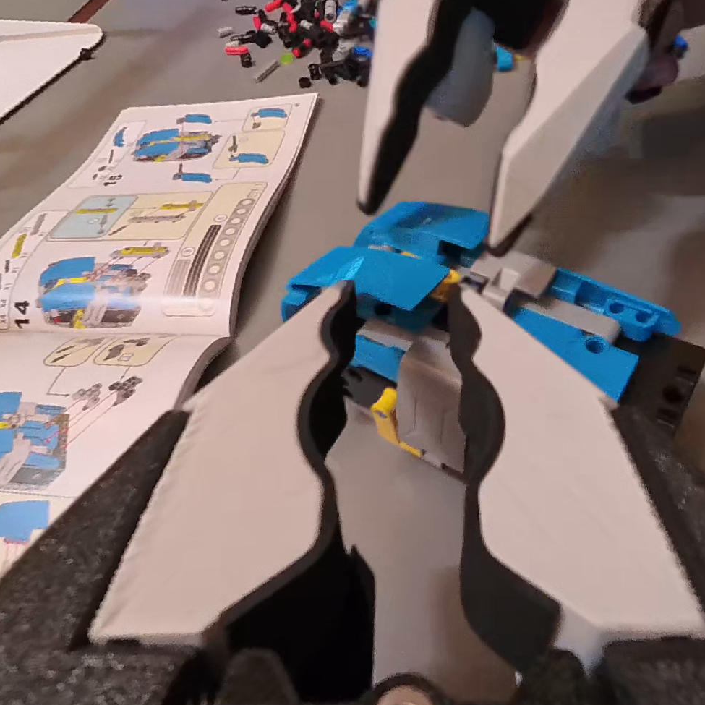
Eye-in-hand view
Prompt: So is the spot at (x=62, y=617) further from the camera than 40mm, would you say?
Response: yes

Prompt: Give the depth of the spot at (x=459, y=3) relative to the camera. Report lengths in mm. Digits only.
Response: 173

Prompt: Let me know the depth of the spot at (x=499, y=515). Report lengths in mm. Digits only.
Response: 75

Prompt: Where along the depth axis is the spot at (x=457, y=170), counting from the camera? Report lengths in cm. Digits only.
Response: 28.9

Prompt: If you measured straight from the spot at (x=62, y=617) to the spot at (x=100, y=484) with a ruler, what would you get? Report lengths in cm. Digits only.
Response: 2.0

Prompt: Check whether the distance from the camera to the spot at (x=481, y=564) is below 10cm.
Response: yes

